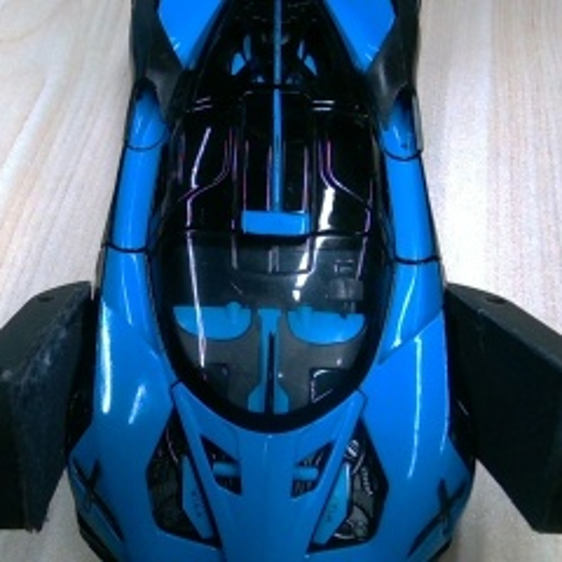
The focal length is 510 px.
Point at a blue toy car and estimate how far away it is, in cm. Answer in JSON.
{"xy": [270, 448], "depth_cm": 7.2}
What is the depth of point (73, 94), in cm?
14.4
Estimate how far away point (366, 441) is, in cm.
7.3
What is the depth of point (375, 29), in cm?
9.2
